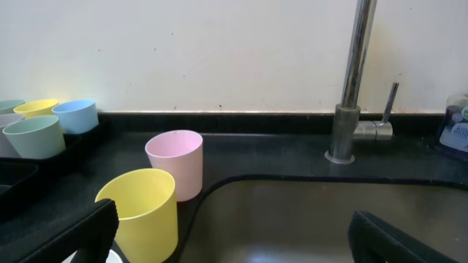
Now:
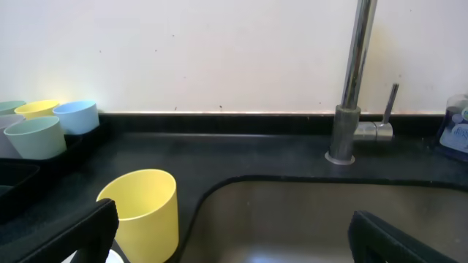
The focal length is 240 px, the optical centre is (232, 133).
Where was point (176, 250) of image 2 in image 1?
[175, 250]
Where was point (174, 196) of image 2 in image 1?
[173, 195]
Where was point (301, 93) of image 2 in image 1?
[301, 93]
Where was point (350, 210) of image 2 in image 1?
[350, 209]
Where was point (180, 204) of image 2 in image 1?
[179, 203]
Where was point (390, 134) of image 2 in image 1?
[390, 133]
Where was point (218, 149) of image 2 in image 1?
[217, 148]
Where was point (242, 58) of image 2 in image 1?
[241, 57]
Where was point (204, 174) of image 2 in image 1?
[203, 173]
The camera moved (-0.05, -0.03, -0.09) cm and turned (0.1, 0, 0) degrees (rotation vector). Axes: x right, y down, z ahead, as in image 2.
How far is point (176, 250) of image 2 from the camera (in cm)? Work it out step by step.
Same point in image 1: (175, 250)
Lens distortion: small
Corrected for the turn = (175, 250) rotated by (-0.1, 0, 0) degrees = (175, 251)
Shift in x = 175 - 176 = -1 px, too small to triangulate
Depth ~ 26.6 cm
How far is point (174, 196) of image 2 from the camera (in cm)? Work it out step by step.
Same point in image 1: (173, 195)
Lens distortion: small
Corrected for the turn = (173, 195) rotated by (-0.1, 0, 0) degrees = (173, 195)
Shift in x = 173 - 174 = -1 px, too small to triangulate
Depth ~ 23.5 cm
